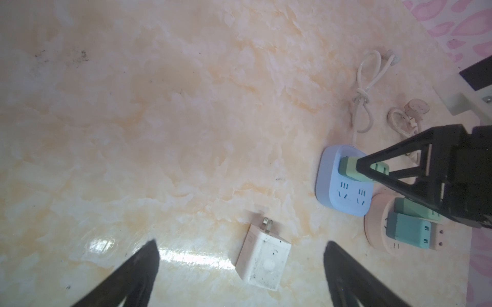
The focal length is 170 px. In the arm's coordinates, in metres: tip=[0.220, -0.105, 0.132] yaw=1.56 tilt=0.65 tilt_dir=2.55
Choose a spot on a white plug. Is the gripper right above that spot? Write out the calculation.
White plug: at (263, 258)
Spot straight below the gripper: (197, 204)
Error right in the image ≈ 0.075 m
Error up in the image ≈ -0.060 m
Image right, in the arm's axes = (cos(yaw), sin(yaw)) = (cos(1.56), sin(1.56)) = (0.011, 1.000)
Image up, in the arm's axes = (-sin(yaw), cos(yaw)) = (-1.000, 0.011)
Move = error right · image right + error up · image up = 0.075 · (0.011, 1.000) + (-0.060) · (-1.000, 0.011) = (0.061, 0.074) m
Target = tip + move = (0.220, -0.105) + (0.061, 0.074) = (0.281, -0.031) m
Length of the move = √(0.061² + 0.074²) = 0.096 m
Lined up (within 0.02 m)? 0.096 ≥ 0.02, so no
